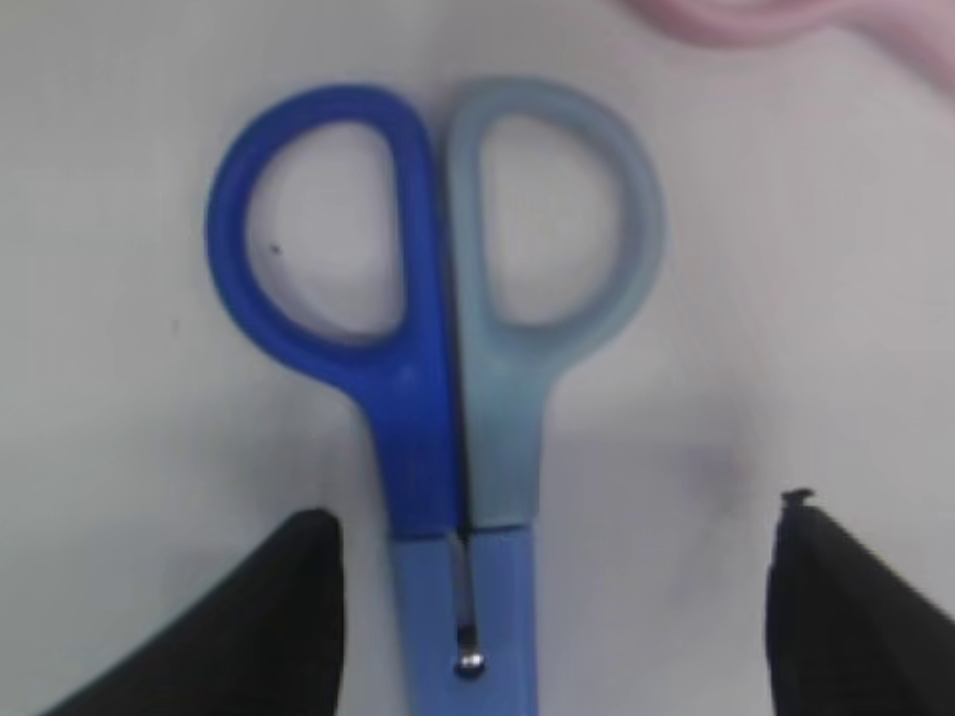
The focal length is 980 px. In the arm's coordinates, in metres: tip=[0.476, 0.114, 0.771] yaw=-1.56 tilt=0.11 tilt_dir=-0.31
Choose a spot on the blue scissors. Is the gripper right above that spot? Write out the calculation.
Blue scissors: at (450, 415)
Where the gripper would land: (555, 541)
Error right in the picture: about -0.013 m
Error up in the picture: about 0.019 m
Picture right, in the arm's axes = (cos(yaw), sin(yaw)) = (cos(-1.56), sin(-1.56)) = (0.011, -1.000)
Picture up, in the arm's axes = (-sin(yaw), cos(yaw)) = (1.000, 0.011)
Move = error right * picture right + error up * picture up = -0.013 * (0.011, -1.000) + 0.019 * (1.000, 0.011) = (0.019, 0.013) m
Goal = tip + move = (0.476, 0.114) + (0.019, 0.013) = (0.495, 0.127) m
Distance to move = sqrt(0.019^2 + 0.013^2) = 0.023 m
Lined up (within 0.02 m)? 0.023 >= 0.02, so no
